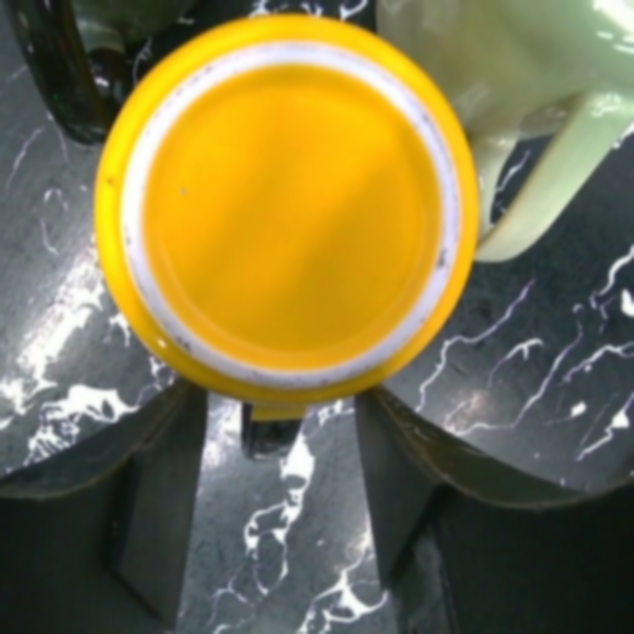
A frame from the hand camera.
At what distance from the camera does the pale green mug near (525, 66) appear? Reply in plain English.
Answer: The distance from the camera to the pale green mug near (525, 66) is 116 mm.
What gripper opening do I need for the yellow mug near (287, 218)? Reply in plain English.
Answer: The yellow mug near (287, 218) has a width of 76 mm.
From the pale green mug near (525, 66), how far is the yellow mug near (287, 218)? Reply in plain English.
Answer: A straight line from the pale green mug near (525, 66) to the yellow mug near (287, 218) would be 67 mm long.
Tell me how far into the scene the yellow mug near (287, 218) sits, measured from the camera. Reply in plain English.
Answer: The z-distance from the camera to the yellow mug near (287, 218) is 102 mm.
